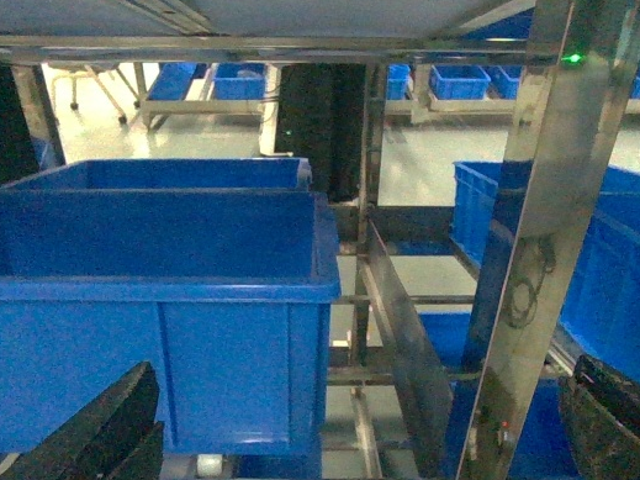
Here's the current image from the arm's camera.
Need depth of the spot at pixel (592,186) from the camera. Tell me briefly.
Approximately 25.2 centimeters.
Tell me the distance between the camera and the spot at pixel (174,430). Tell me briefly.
42.2 centimeters from the camera.
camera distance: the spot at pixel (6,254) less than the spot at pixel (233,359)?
no
